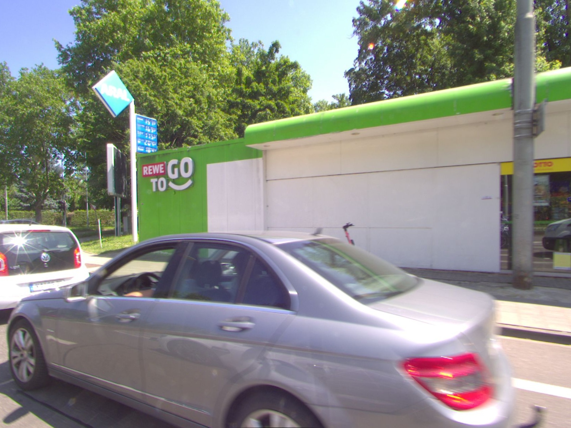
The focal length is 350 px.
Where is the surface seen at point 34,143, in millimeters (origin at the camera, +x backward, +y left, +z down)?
(-40346, 29382, -7969)

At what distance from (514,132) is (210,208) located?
8.70 m

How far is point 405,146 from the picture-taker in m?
8.91

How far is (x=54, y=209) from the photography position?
193 ft

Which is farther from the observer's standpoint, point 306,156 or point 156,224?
point 156,224

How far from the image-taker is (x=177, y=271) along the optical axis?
13.0 ft

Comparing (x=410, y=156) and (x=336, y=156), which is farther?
(x=336, y=156)

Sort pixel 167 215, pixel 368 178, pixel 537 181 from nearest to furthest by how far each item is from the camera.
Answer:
pixel 537 181, pixel 368 178, pixel 167 215

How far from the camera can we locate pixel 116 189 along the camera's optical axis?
20.5m

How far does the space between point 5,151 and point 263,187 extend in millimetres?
42839

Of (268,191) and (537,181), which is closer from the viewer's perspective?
(537,181)

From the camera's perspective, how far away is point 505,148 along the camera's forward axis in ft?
25.9

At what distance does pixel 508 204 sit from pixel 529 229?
139cm

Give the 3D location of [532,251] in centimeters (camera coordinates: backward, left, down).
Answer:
(-669, -463, 69)

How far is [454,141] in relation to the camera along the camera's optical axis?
838 cm

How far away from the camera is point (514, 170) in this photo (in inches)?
309

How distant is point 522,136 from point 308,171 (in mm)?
5200

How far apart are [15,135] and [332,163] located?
39559 mm

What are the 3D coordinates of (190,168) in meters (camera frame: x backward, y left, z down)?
(-12.10, 3.32, -1.51)

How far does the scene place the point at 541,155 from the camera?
7566mm

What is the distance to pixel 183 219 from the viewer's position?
40.9 ft

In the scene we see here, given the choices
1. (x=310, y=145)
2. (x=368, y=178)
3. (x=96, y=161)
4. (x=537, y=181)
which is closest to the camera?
(x=537, y=181)

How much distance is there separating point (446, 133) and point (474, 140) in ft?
2.04
